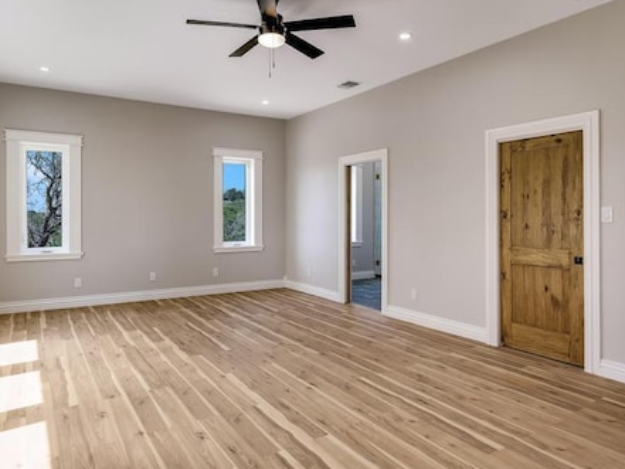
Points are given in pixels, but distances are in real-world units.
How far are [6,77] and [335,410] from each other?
17.9ft

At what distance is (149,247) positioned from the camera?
649 centimetres

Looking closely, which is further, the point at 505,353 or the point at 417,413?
the point at 505,353

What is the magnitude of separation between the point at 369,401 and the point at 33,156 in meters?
5.44

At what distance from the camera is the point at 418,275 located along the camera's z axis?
5.32 meters

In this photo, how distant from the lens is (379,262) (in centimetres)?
947

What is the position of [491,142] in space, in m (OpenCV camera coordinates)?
(1.77, -0.93, 4.48)

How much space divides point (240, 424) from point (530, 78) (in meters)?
3.83

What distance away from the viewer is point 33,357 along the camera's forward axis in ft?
12.8

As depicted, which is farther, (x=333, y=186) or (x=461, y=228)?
(x=333, y=186)

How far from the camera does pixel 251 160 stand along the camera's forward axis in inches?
293

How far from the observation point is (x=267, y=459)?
7.82 ft

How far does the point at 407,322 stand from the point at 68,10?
4.72 m

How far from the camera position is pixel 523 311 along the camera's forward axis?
14.3ft

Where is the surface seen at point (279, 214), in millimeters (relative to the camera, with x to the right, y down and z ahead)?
(-592, -360, 7739)

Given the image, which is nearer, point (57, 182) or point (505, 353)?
point (505, 353)

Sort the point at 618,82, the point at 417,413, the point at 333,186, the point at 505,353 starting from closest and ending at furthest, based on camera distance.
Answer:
the point at 417,413, the point at 618,82, the point at 505,353, the point at 333,186

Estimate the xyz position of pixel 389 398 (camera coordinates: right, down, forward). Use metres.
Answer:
(0.53, 1.15, 3.21)

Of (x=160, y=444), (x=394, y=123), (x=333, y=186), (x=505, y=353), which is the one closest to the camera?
(x=160, y=444)

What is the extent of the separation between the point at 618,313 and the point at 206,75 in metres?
4.70

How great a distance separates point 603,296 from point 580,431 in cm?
136

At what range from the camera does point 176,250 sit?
6727 mm

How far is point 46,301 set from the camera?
5.76m
